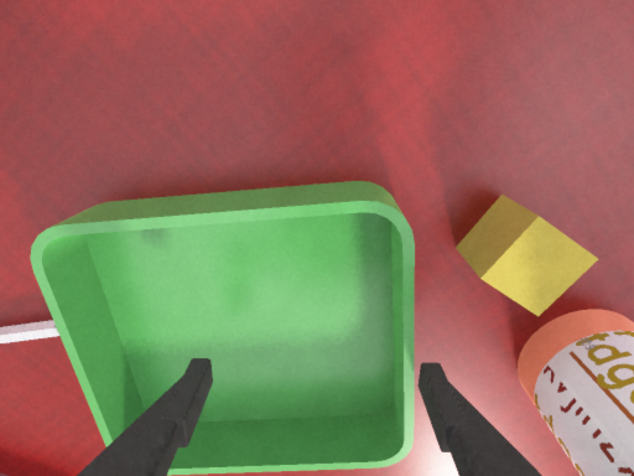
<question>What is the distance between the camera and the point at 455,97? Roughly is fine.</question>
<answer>126 mm</answer>
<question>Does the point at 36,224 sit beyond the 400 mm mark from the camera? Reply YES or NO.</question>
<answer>NO</answer>
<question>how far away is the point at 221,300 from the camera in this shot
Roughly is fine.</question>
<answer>155 mm</answer>
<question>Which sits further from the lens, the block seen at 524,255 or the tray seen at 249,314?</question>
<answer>the tray</answer>
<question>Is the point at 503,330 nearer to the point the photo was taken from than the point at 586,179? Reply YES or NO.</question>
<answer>NO</answer>
